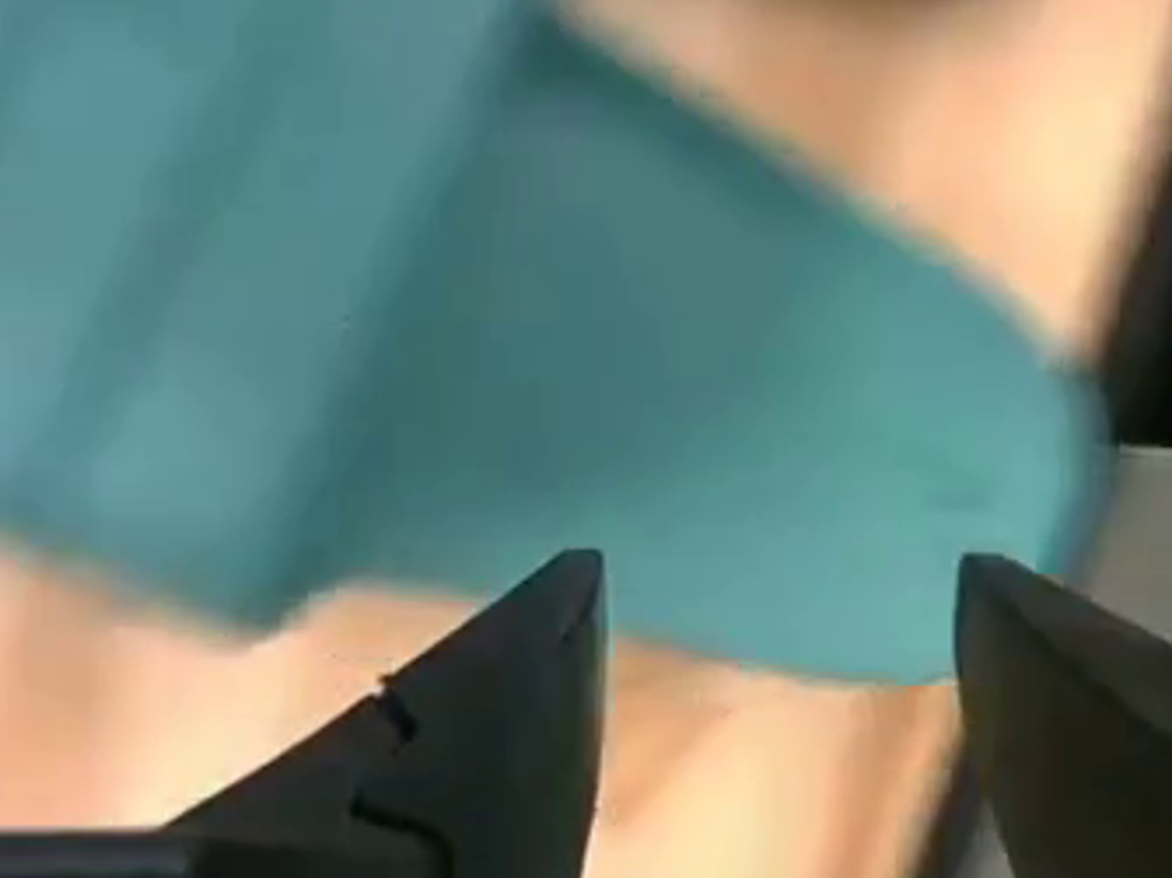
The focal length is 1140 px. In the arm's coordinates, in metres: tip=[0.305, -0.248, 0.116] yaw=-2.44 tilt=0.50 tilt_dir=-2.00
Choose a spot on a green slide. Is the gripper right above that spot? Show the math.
Green slide: at (599, 428)
Going straight down, the gripper lands at: (506, 451)
Offset right in the image ≈ 0.017 m
Offset up in the image ≈ 0.003 m
Image right, in the arm's axes = (cos(yaw), sin(yaw)) = (cos(-2.44), sin(-2.44)) = (-0.764, -0.645)
Image up, in the arm's axes = (-sin(yaw), cos(yaw)) = (0.645, -0.764)
Move = offset right × image right + offset up × image up = 0.017 × (-0.764, -0.645) + 0.003 × (0.645, -0.764) = (-0.011, -0.013) m
New position = tip + move = (0.305, -0.248) + (-0.011, -0.013) = (0.294, -0.261) m
Length of the move = √((-0.011)² + (-0.013)²) = 0.017 m
Lined up (within 0.02 m)? 0.017 < 0.02, so yes
